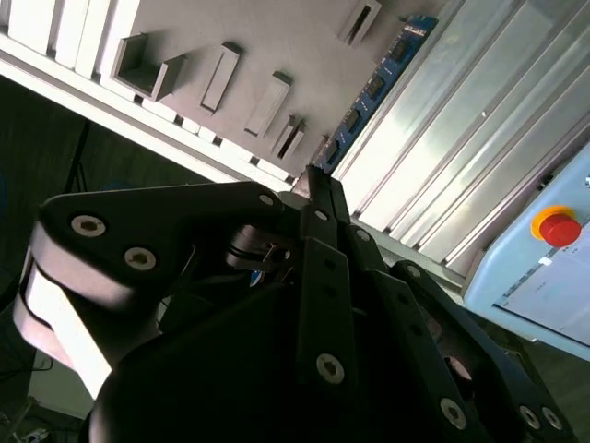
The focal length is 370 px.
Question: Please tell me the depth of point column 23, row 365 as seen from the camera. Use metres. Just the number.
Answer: 1.749

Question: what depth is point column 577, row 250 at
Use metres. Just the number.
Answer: 0.353

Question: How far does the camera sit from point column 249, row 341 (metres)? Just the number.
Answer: 0.072

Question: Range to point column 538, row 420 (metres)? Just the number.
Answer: 0.084

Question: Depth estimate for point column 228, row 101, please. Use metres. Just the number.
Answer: 0.323

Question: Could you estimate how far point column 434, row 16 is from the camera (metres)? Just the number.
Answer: 0.282

